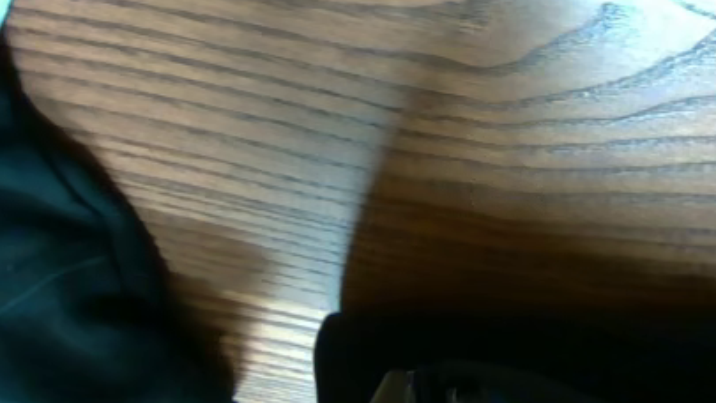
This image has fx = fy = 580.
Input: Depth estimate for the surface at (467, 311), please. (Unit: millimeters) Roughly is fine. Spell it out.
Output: One hundred ninety-eight millimetres.
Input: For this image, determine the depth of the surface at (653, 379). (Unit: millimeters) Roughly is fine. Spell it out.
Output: One hundred eighty-six millimetres.
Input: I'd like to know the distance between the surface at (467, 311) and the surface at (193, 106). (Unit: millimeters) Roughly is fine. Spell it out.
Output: One hundred eleven millimetres.
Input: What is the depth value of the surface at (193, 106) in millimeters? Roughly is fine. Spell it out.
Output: One hundred seventy-nine millimetres.
